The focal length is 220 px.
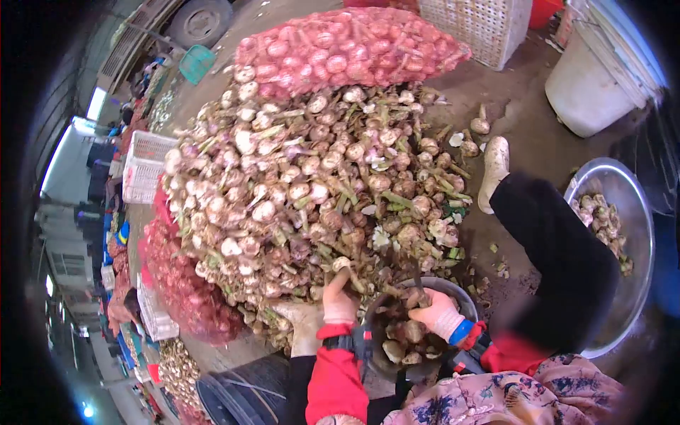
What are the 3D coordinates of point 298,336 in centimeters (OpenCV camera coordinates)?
(-18.1, 34.5, 56.2)

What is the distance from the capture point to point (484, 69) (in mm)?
619

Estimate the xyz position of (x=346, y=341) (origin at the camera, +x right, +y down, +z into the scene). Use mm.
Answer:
(-27, 239, 378)

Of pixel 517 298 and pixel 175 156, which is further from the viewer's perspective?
pixel 517 298

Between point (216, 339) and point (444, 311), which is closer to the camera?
point (444, 311)

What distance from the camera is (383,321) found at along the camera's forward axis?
0.570 meters

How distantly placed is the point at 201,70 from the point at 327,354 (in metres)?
2.677

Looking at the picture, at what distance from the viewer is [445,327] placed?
0.339 m

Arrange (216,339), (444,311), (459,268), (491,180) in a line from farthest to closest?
(216,339), (459,268), (491,180), (444,311)

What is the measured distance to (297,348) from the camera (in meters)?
0.533

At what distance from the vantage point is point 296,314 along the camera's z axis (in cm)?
61.6

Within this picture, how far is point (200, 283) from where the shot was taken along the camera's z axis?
0.653 m

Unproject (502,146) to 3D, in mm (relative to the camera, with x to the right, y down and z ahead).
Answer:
(420, -213, 521)

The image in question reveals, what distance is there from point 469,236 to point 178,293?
1058mm

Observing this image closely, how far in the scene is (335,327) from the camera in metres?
0.393

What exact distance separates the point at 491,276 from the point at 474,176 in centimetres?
31.6

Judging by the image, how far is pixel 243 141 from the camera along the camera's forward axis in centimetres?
44.5

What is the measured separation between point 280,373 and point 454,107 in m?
1.142

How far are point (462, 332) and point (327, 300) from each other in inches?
10.79

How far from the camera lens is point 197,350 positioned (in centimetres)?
112.5

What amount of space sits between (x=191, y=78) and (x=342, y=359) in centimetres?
292.3

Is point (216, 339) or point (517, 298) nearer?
point (517, 298)

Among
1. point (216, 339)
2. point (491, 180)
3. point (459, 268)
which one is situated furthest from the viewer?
point (216, 339)
